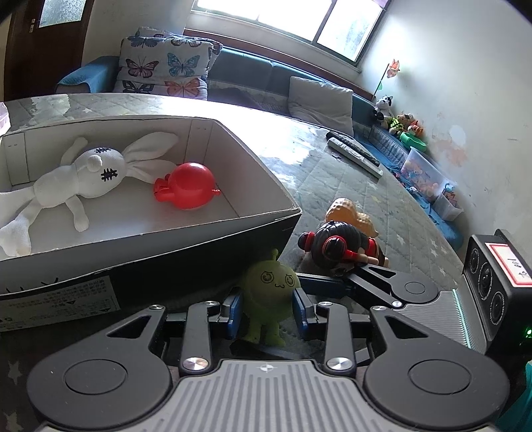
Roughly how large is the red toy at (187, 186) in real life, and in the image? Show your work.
True size ≈ 5.9 cm
Opposite edges: (158, 201), (213, 174)
Size in the image = √((213 − 158)² + (201 − 174)²) = 61 px
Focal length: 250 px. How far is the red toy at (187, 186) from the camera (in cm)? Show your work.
Depth = focal length × true size / size in the image = 250 × 5.9 / 61 = 24.2 cm
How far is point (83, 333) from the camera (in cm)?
13.0
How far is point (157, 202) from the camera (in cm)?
23.6
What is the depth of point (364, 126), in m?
2.108
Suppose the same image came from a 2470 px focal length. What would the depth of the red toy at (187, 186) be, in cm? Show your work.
Depth = focal length × true size / size in the image = 2470 × 5.9 / 61 = 238.9 cm
